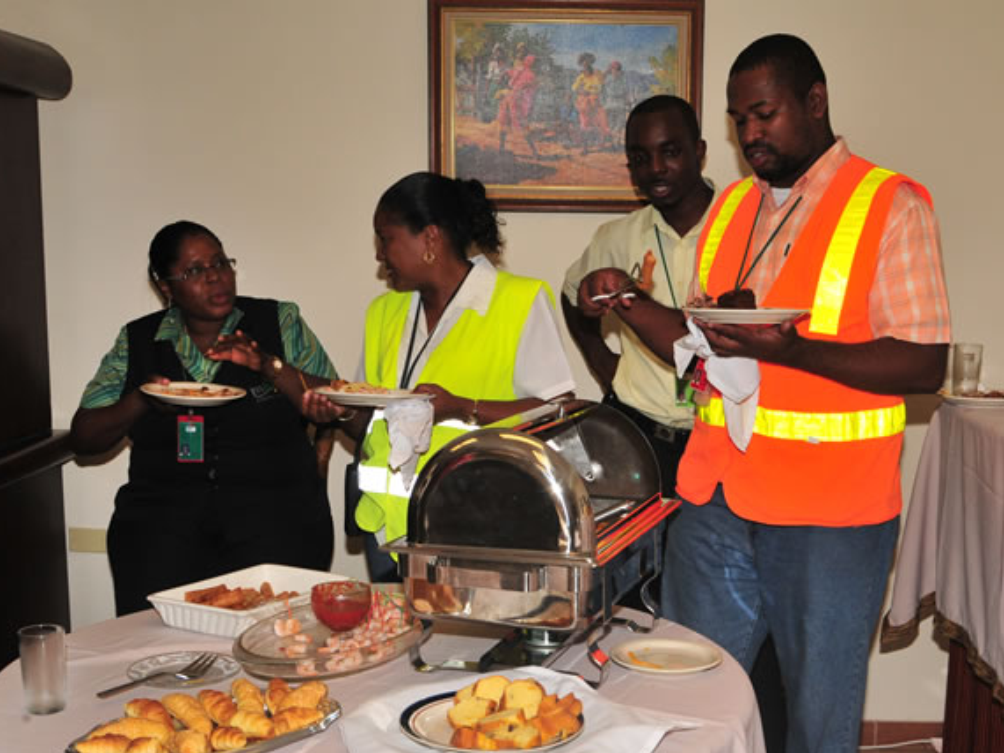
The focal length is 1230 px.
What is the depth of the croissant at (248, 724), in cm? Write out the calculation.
Edges: (229, 720), (272, 728)
Actual span ≈ 6.3 cm
Apparent span = √((272 - 229)² + (728 - 720)²) = 44 px
Distance = focal length × actual span / apparent span = 1230 × 6.3 / 44 = 176.1 cm
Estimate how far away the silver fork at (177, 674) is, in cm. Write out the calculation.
Edges: (98, 698), (218, 655)
Actual span ≈ 21.5 cm
Apparent span = √((218 - 98)² + (698 - 655)²) = 127 px
Distance = focal length × actual span / apparent span = 1230 × 21.5 / 127 = 208.2 cm
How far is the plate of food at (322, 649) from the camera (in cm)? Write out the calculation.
Edges: (233, 656), (417, 620)
Actual span ≈ 33.0 cm
Apparent span = √((417 - 233)² + (656 - 620)²) = 187 px
Distance = focal length × actual span / apparent span = 1230 × 33.0 / 187 = 217.1 cm
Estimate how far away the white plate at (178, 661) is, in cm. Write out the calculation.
Edges: (126, 671), (241, 667)
Actual span ≈ 19.7 cm
Apparent span = √((241 - 126)² + (671 - 667)²) = 115 px
Distance = focal length × actual span / apparent span = 1230 × 19.7 / 115 = 210.7 cm
